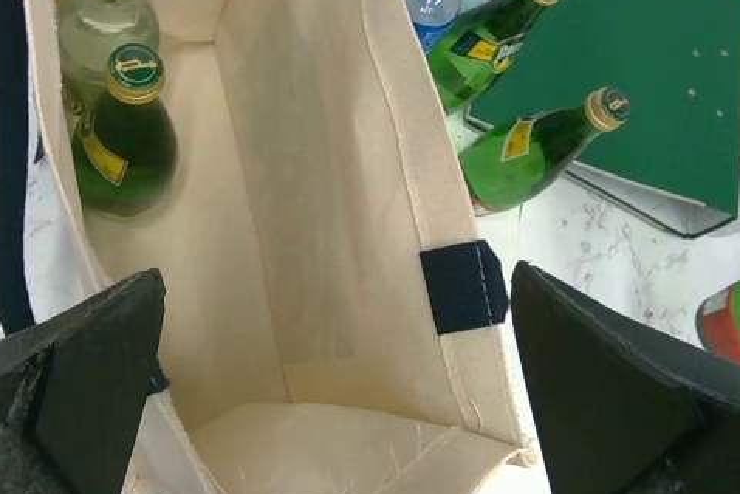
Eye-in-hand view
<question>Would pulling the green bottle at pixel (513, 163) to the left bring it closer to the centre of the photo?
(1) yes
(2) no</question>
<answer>(1)</answer>
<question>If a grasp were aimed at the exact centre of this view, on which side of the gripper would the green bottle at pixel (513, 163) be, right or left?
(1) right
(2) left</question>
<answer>(1)</answer>
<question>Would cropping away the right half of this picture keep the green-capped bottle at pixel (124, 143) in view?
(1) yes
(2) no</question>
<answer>(1)</answer>
